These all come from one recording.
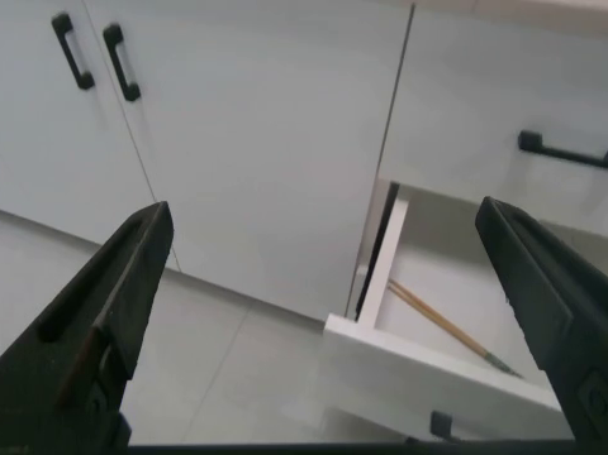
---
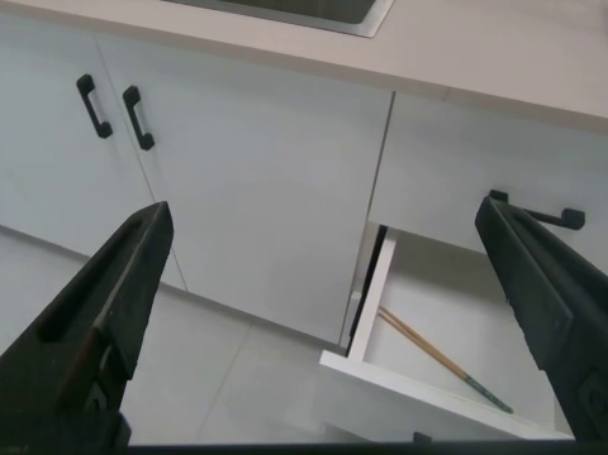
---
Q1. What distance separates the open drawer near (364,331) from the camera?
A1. About 54.4 cm

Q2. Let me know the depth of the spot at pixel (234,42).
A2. About 45.3 cm

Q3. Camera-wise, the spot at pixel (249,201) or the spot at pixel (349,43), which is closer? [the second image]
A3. The spot at pixel (349,43)

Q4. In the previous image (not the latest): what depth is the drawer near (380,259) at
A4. About 51.4 cm

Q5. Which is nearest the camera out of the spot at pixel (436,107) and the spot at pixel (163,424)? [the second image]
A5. The spot at pixel (436,107)

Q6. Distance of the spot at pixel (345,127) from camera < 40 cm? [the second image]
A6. No

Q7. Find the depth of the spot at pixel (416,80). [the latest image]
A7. About 42.0 cm

